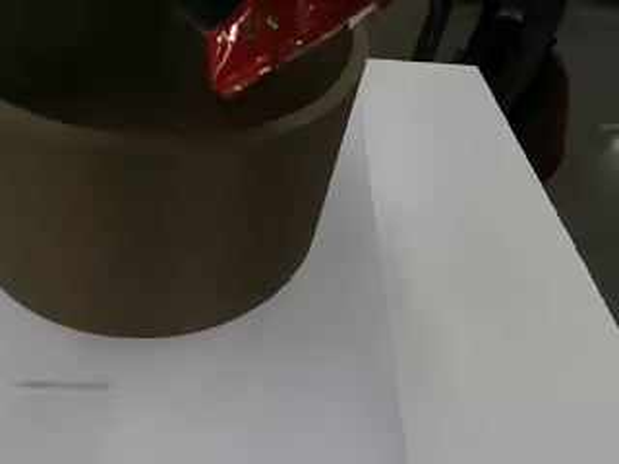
What depth does the camera see the point at (538, 33) at in centimetres? Answer: 125.5
The point at (461, 124) further away than the point at (544, 296)? Answer yes or no. Answer: Yes
Which is the more distant of the point at (550, 116) and the point at (490, 101)? Answer: point at (550, 116)
How far is the point at (550, 116) to the point at (544, 296) in centimetres? Answer: 109.3
Estimate the distance between the camera and the point at (190, 265). Use centimetres. Answer: 21.6
How far into the scene is the point at (411, 196), counting from the camera in centimetres? Answer: 47.6
